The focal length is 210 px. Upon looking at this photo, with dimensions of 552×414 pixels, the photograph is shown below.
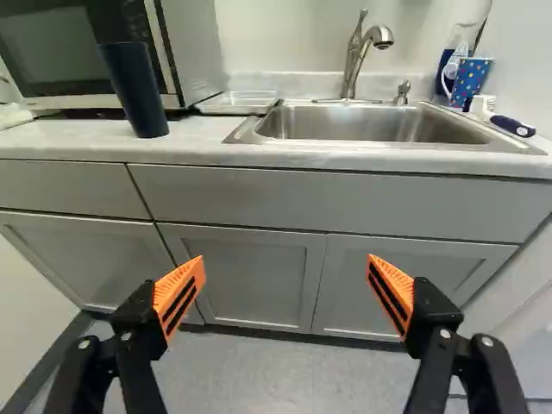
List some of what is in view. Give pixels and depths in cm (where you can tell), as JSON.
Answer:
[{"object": "shallow clear tray", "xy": [238, 103]}, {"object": "blue patterned cup", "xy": [471, 81], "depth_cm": 62.6}, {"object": "tap", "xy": [353, 56], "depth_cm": 68.0}, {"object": "brush", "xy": [514, 126], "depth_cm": 46.0}, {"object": "tall dark tumbler", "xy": [136, 90], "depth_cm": 39.1}]

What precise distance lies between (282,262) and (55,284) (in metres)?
0.991

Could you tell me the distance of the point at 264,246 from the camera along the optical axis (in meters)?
0.542

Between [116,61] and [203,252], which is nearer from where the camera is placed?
[116,61]

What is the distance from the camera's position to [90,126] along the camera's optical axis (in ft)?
1.748

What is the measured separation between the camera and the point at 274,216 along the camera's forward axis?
1.567ft

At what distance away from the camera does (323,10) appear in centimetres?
70.6

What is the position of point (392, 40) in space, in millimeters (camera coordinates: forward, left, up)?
(505, -270, 438)

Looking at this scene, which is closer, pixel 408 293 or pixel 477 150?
pixel 408 293

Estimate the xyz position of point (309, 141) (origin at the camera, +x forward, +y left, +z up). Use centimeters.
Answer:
(41.8, -5.1, 15.0)

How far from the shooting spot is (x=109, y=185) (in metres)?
0.470

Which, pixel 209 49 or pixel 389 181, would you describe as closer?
pixel 389 181

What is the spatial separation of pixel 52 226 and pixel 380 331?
3.756ft

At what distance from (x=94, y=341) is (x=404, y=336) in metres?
0.172

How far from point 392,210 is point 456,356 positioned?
37.8cm

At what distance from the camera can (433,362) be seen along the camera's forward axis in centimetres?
9.2

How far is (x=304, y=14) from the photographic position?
71.5 centimetres

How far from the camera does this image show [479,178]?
1.252ft
